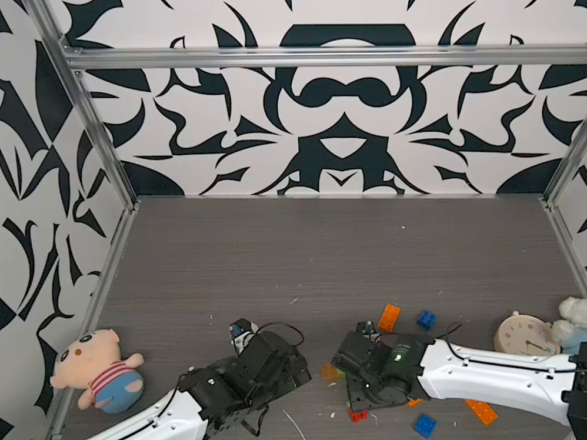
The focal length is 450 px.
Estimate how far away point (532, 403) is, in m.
0.488
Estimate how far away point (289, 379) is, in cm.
73.7
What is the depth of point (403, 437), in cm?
83.8
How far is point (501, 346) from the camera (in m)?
0.924
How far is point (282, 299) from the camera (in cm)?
102.7
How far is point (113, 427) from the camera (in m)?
0.498
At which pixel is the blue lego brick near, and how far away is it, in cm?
(425, 425), 83.1 cm
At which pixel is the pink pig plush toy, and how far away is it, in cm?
(110, 381), 82.2 cm
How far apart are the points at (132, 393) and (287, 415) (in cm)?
29.1
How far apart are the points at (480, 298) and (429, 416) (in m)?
0.315
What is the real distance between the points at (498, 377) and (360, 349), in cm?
20.6
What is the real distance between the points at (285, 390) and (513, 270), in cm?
67.9
